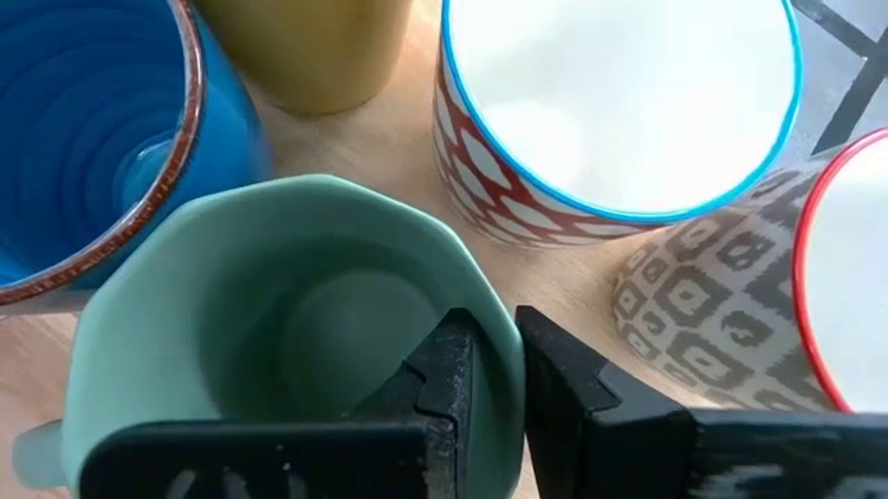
If every pixel's x is replaced by the image width minus x, which side of the grey-patterned mug at pixel (x=751, y=295) does the teal mug at pixel (x=264, y=312) land on, right or left?
Answer: right
If the teal mug at pixel (x=264, y=312) and the grey-patterned mug at pixel (x=751, y=295) traded places, would the teal mug at pixel (x=264, y=312) end up to the left or right of the grey-patterned mug at pixel (x=751, y=295)?
Answer: right
